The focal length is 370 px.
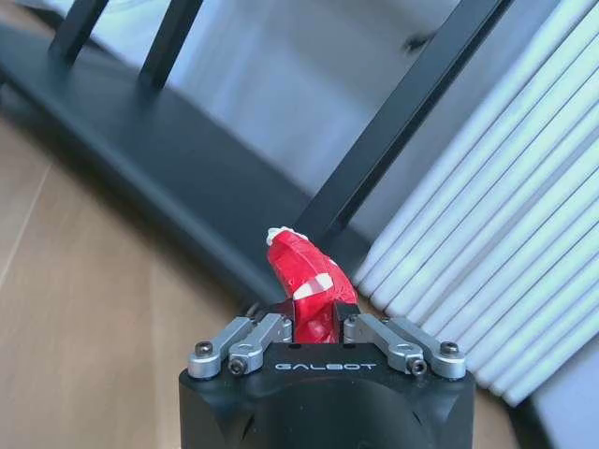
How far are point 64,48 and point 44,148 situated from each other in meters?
0.181

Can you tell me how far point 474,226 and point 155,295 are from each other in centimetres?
47.9

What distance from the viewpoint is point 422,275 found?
2.022 ft

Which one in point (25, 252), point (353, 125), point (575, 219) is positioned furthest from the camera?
point (353, 125)

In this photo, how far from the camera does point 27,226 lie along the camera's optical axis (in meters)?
0.388

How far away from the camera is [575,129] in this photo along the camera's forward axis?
510 mm

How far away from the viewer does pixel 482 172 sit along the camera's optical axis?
557 millimetres

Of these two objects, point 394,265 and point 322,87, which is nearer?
point 394,265

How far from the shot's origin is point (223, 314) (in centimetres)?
44.6

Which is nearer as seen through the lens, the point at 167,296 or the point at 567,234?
the point at 167,296

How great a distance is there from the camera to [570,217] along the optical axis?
536mm

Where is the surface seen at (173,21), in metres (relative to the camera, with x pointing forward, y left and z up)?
(0.692, 0.231, 0.394)

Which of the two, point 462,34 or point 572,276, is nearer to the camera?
point 462,34

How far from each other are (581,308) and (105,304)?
2.166 feet

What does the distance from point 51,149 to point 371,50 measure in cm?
58.9

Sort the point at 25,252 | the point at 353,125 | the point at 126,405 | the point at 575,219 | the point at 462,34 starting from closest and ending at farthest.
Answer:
the point at 126,405 → the point at 25,252 → the point at 462,34 → the point at 575,219 → the point at 353,125

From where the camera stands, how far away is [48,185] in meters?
0.463

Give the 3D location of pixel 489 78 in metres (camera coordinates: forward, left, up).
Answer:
(0.639, -0.341, 0.263)

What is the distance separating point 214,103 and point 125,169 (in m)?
0.477

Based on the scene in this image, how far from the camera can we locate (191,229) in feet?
1.292

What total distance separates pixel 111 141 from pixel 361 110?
1.584 ft

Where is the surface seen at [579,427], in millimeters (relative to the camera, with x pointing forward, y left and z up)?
(520, -406, -285)

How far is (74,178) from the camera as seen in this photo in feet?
1.664
